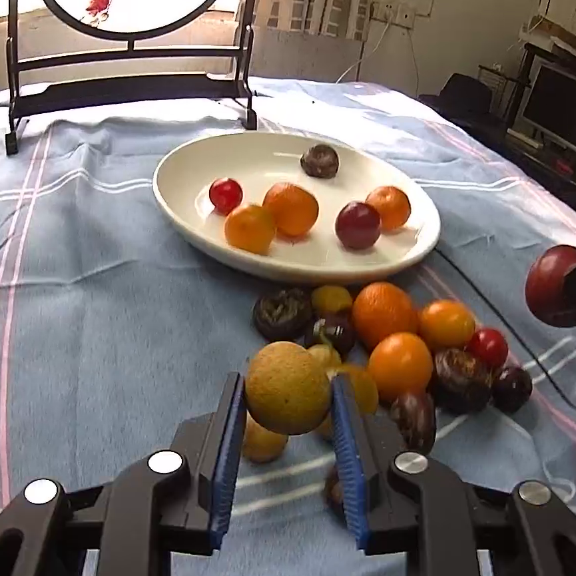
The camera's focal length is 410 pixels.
- object width the lemon: 0.024 metres.
- the plate z-depth: 0.264 metres.
